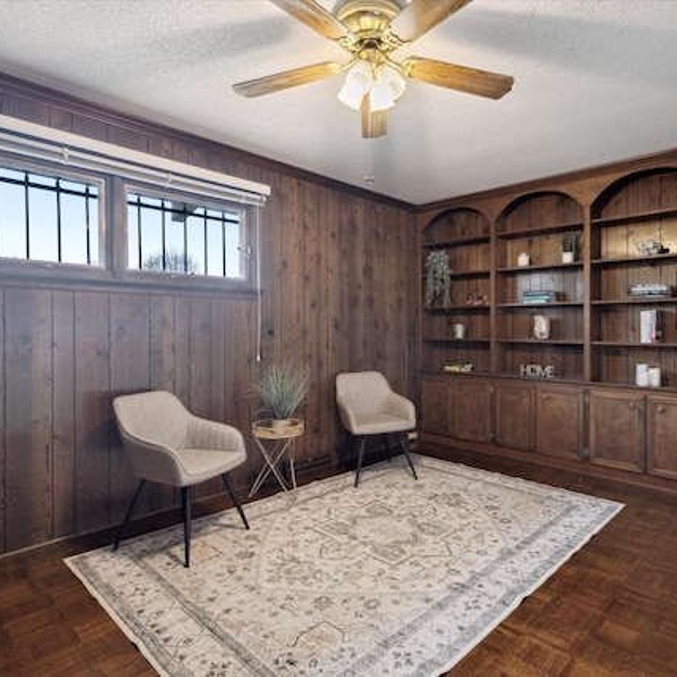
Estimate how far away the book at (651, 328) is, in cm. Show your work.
Edges: (651, 309), (651, 344)
Physical size ≈ 27.7 cm
Size in the image = 344 - 309 = 35 px
Focal length ≈ 470 px
Distance from the camera = focal length * physical size / size in the image = 470 * 27.7 / 35 = 372.0 cm
